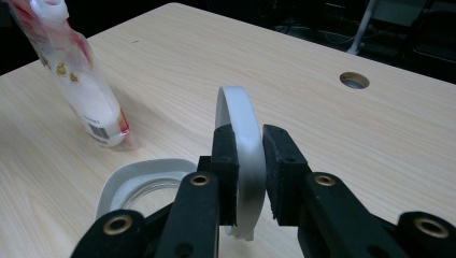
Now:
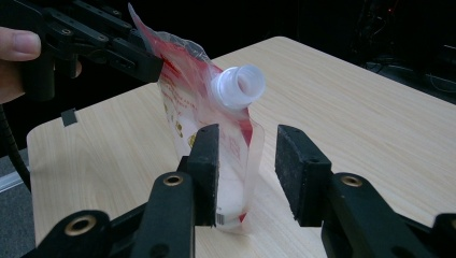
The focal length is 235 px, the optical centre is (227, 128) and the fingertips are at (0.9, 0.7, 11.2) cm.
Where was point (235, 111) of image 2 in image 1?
[56, 23]
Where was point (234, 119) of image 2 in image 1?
[67, 35]
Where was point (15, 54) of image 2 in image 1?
out of view
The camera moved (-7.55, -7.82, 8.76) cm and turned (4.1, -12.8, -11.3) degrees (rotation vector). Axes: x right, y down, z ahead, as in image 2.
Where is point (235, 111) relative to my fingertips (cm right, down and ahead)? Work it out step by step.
Match in image 1: (56, 23)
Lens distortion: small
Corrected for the turn = (56, 23) rotated by (-4.1, 12.8, 11.3) degrees = (147, 31)
Shift in x = 147 − 235 = -88 px
Pixels from centre = 147 − 227 = -80 px
Depth = (focal length × move right − pixels from centre × move ahead) / shift = (235 × (-7.55) − (-80) × 8.76) / (-88) = (-1774.25 − (-700.8)) / (-88) = -1073.45 / (-88) = 12.2 cm
Right of the camera = (x − centre x) × depth / focal length = (235 − 227) × 12.2 / 235 = 0.4 cm
Down from the camera = (y − centre y) × depth / focal length = (111 − 128) × 12.2 / 235 = -0.9 cm
Offset = (right, down, depth) − fingertips = (0.4, -0.9, 12.2) − (0.9, 0.7, 11.2) = (-0.5, -1.6, 1.0) cm
Between the fingers? maybe
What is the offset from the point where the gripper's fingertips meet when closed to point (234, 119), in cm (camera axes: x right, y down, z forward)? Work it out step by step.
Match in image 1: (67, 35)
Lens distortion: small
Corrected for the turn = (67, 35) rotated by (-4.1, 12.8, 11.3) degrees = (154, 42)
Shift in x = 154 − 234 = -80 px
Pixels from centre = 154 − 227 = -73 px
Depth = (focal length × move right − pixels from centre × move ahead) / shift = (235 × (-7.55) − (-73) × 8.76) / (-80) = (-1774.25 − (-639.48)) / (-80) = -1134.77 / (-80) = 14.2 cm
Right of the camera = (x − centre x) × depth / focal length = (234 − 227) × 14.2 / 235 = 0.4 cm
Down from the camera = (y − centre y) × depth / focal length = (119 − 128) × 14.2 / 235 = -0.5 cm
Offset = (right, down, depth) − fingertips = (0.4, -0.5, 14.2) − (0.9, 0.7, 11.2) = (-0.5, -1.2, 3.0) cm
Between the fingers? no
